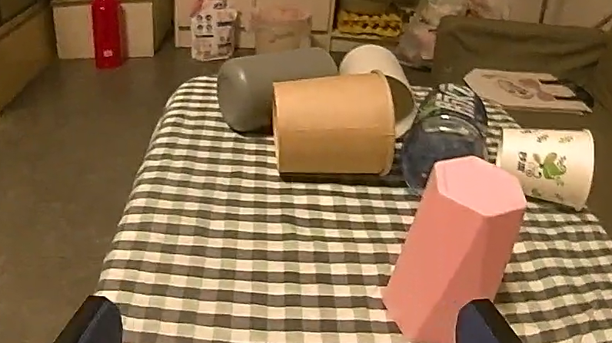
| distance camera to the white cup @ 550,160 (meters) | 0.35 |
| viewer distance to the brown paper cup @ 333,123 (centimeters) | 35 |
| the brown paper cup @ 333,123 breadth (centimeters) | 9 |
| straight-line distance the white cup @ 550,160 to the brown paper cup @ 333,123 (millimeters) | 184 |
